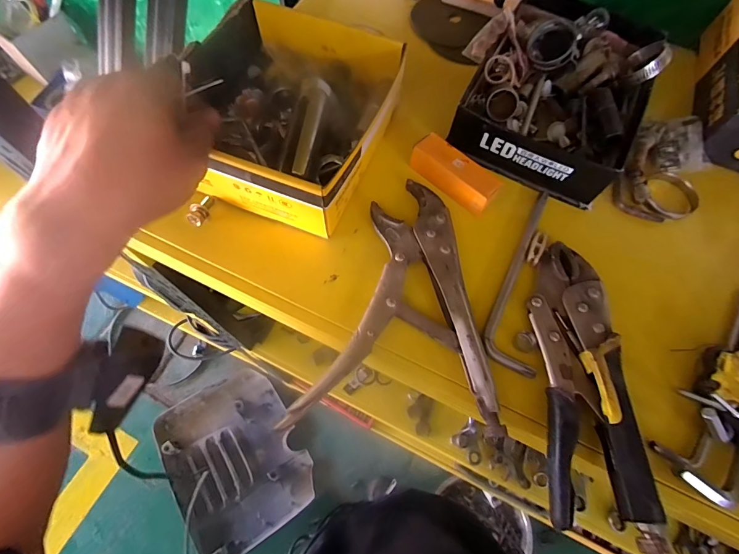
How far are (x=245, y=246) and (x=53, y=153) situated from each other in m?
0.140

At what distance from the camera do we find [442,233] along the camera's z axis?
0.316 m

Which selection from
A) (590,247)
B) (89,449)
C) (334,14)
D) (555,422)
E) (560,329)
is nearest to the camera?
(555,422)

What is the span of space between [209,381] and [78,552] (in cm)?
61.7

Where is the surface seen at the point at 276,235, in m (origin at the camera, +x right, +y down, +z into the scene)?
(-0.082, -0.036, 0.326)

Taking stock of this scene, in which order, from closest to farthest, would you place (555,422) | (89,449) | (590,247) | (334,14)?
1. (555,422)
2. (590,247)
3. (334,14)
4. (89,449)

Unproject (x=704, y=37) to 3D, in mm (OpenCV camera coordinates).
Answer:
(393, -281, 437)

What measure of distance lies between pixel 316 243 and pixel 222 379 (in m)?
1.324

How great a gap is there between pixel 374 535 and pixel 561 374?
1.282 ft

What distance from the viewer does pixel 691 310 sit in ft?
1.013

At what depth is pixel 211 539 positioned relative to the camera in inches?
48.42

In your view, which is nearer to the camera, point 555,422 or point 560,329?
point 555,422

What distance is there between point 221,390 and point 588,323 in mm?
1434

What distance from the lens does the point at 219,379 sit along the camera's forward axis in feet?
4.788

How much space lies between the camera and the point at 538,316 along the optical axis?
0.959 ft

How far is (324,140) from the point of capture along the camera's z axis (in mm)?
333

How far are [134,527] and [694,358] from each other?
5.402ft

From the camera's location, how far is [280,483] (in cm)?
134.4

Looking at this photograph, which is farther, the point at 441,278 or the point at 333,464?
the point at 333,464

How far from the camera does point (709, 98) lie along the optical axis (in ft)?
1.233

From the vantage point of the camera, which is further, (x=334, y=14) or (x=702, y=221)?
(x=334, y=14)

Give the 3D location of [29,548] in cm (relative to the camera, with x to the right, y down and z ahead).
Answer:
(-21.5, 17.2, 23.6)

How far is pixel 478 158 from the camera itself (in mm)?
361
